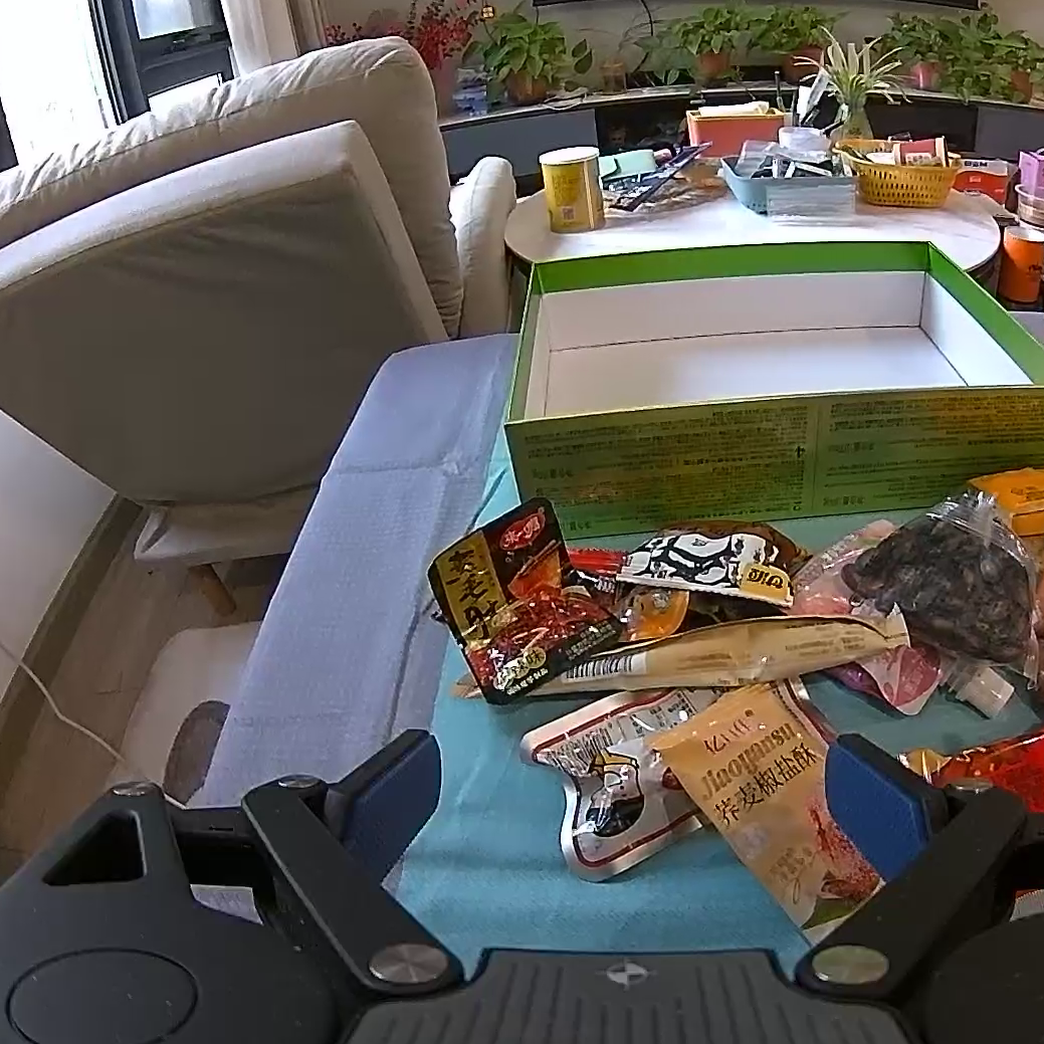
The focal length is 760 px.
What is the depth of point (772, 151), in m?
0.97
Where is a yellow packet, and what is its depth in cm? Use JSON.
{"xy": [747, 759], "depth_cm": 23.4}
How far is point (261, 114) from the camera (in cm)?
52.3
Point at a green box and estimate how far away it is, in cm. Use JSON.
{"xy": [696, 342], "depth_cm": 49.0}
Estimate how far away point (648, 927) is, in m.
0.22
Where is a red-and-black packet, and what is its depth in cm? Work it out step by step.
Pixel: (512, 596)
Edge pixels: (480, 526), (559, 672)
Size in pixels = sqrt((559 - 480)^2 + (672 - 526)^2) = 166 px
Actual size: about 6.5 cm
Distance = focal length * actual size / size in pixels = 760 * 6.5 / 166 = 29.8 cm
